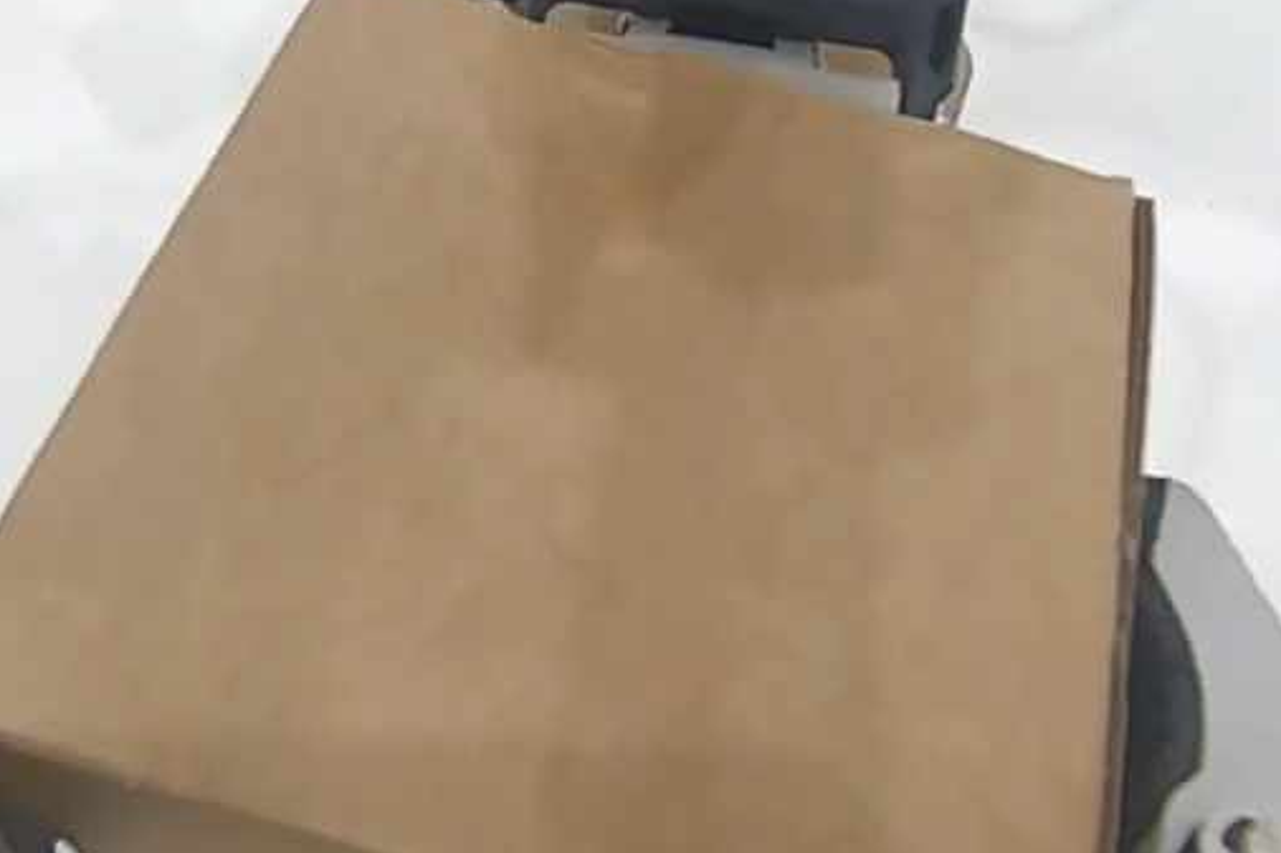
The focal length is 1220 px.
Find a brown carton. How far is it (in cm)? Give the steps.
Position in the image: (593, 553)
Edges: (82, 383), (1115, 699)
Span in the image = √((1115 - 82)² + (699 - 383)²) = 1080 px
Physical span ≈ 8.1 cm
Distance from the camera = focal length · physical span / span in the image = 1220 · 8.1 / 1080 = 9.2 cm
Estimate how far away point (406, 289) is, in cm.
9.7
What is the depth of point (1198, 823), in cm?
8.4
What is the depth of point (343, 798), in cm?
7.7
